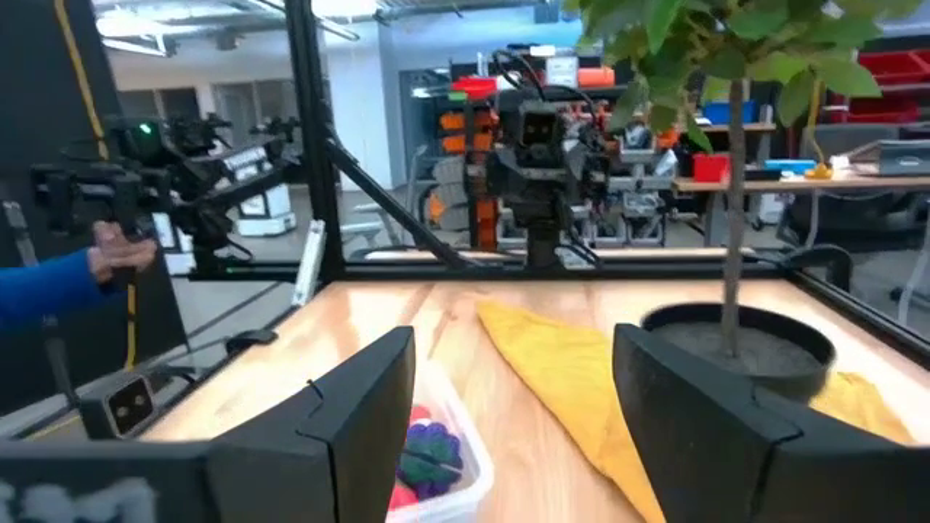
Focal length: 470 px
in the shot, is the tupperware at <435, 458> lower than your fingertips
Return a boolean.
True.
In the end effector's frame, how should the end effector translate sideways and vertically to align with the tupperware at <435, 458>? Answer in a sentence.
In the end effector's frame, pointing the fingers straight at the tupperware at <435, 458> calls for a shift of 3.1 centimeters left and 15.9 centimeters down.
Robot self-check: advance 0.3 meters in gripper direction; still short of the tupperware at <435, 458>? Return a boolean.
false
